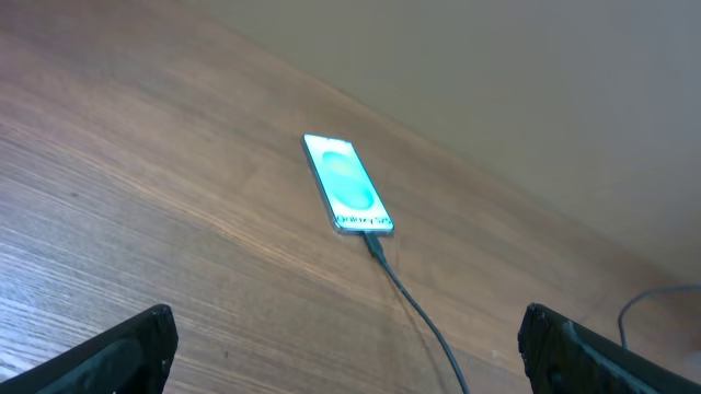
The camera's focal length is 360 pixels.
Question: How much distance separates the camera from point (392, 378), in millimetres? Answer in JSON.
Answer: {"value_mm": 252}

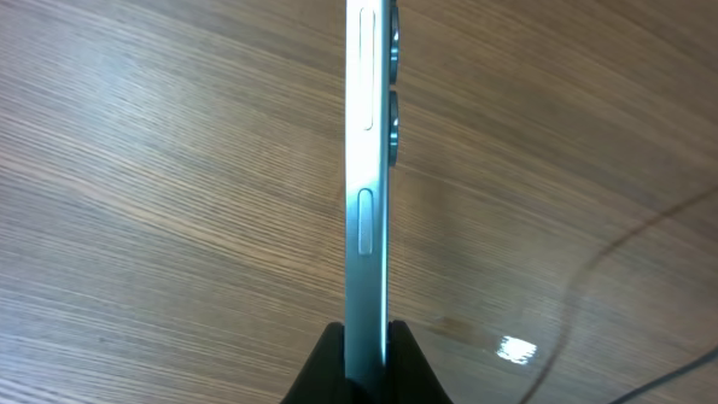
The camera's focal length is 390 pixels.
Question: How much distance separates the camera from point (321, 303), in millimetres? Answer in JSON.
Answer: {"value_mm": 283}

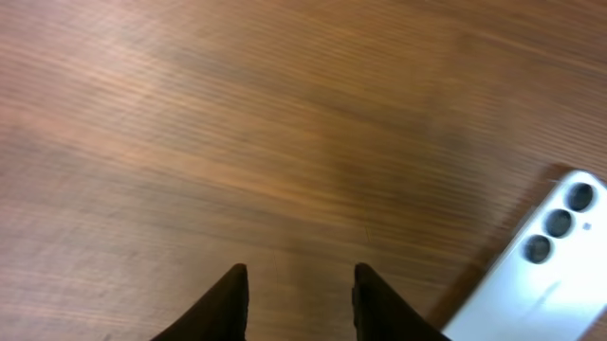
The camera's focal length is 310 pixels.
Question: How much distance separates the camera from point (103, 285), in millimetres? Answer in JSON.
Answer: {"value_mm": 139}

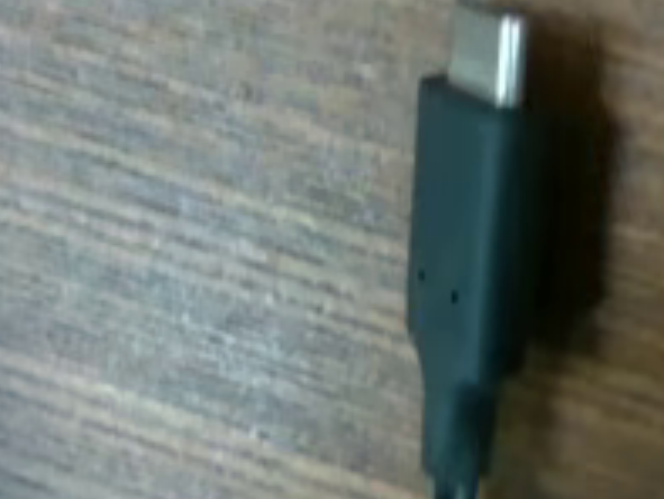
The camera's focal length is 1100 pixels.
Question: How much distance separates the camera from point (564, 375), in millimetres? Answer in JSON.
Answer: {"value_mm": 95}

